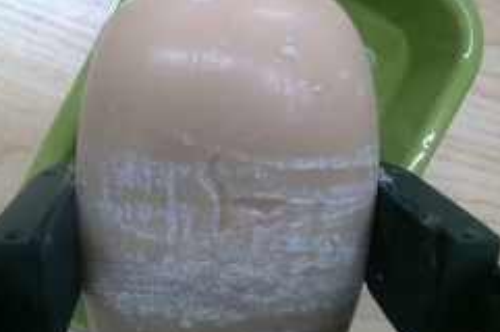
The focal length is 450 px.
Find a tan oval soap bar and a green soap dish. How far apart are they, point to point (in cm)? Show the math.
Tan oval soap bar: at (227, 167), depth ≈ 7.0 cm
Green soap dish: at (409, 7), depth ≈ 12.4 cm
Difference in the image plane ≈ 7.1 cm
Depth difference = 12.4 − 7.0 = 5.4 cm
Straight-line distance = √(difference in the image plane² + depth difference²) = √(7.1² + 5.4²) = 8.9 cm
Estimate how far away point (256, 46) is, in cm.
6.8
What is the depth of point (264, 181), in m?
0.071
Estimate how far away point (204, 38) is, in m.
0.068
